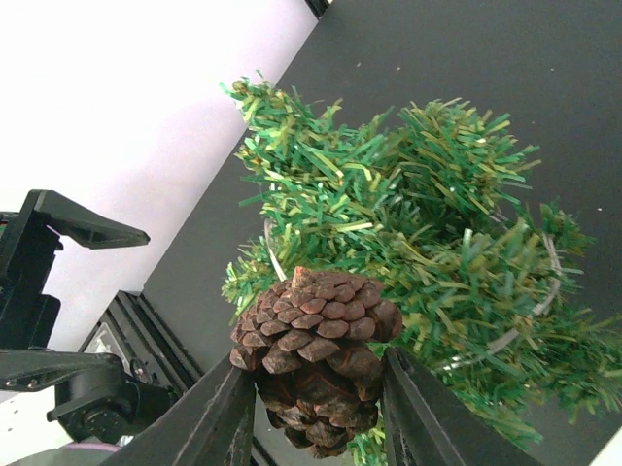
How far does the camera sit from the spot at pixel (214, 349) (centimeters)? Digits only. 54
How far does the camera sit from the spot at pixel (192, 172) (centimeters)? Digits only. 78
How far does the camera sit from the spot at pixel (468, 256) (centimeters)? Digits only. 13
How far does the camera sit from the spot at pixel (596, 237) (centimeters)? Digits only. 33
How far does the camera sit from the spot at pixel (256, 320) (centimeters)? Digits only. 9
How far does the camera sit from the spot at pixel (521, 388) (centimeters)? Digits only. 15
